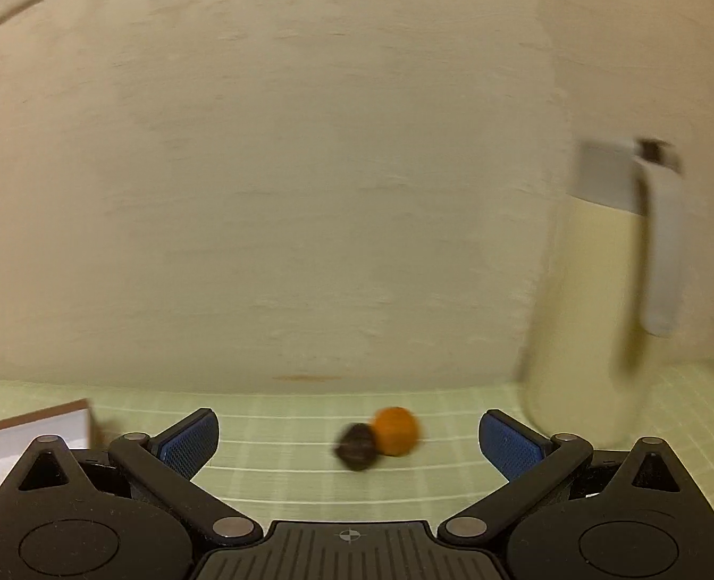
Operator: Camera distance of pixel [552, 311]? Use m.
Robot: 0.319
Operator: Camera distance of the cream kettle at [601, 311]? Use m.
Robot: 0.265
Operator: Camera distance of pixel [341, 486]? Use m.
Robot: 0.289
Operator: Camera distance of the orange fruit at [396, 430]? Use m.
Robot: 0.312
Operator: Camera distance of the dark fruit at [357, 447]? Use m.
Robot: 0.300
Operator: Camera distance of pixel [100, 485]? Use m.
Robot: 0.072
